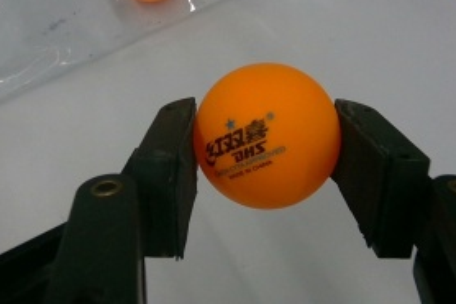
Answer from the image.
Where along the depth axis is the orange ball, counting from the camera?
68 millimeters from the camera.
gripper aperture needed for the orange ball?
Roughly 32 millimeters.
